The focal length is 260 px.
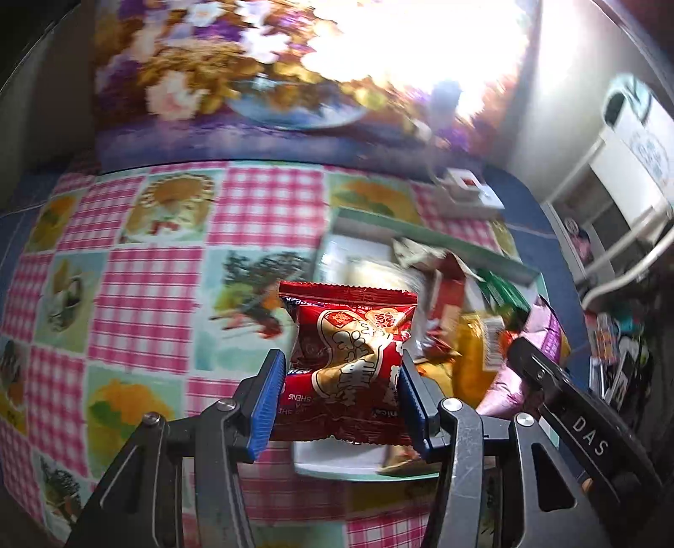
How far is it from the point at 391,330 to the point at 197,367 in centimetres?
16.3

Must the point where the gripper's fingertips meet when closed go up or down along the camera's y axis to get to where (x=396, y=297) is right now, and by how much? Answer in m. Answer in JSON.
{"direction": "up", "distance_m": 0.031}

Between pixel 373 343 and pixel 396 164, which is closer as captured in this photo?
pixel 373 343

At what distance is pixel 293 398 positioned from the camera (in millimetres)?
99

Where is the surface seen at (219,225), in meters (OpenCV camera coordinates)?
(-0.121, -0.067, 0.245)

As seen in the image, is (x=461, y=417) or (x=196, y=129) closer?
(x=461, y=417)

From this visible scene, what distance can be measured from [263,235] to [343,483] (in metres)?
0.239

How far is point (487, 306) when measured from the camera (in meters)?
0.257

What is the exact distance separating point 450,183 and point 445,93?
0.128 metres

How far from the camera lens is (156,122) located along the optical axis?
0.222 m

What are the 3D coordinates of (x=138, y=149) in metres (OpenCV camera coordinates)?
(-0.277, -0.196, 0.243)

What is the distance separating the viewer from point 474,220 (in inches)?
13.02

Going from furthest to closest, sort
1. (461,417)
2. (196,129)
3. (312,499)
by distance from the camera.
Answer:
(196,129) → (312,499) → (461,417)

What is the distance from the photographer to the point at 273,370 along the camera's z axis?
0.308 feet

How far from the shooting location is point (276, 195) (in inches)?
10.84

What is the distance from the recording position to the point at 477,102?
0.787 feet

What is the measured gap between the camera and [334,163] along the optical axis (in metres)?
0.313

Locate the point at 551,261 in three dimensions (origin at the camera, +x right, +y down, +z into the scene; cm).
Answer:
(38.5, -5.0, 34.1)

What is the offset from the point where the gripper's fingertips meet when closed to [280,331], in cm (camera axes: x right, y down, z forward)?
(-4.6, 0.1, 8.1)

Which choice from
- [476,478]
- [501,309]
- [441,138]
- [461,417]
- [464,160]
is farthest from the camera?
[464,160]

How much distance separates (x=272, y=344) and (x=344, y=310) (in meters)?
0.108

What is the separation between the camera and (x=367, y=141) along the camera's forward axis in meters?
0.292

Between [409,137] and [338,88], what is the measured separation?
0.113 metres

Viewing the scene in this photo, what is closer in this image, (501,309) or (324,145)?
(501,309)

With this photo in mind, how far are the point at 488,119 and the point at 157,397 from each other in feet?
1.634

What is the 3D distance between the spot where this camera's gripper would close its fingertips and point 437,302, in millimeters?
106

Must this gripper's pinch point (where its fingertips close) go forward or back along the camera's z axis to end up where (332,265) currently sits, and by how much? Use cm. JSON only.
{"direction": "forward", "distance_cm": 9.9}
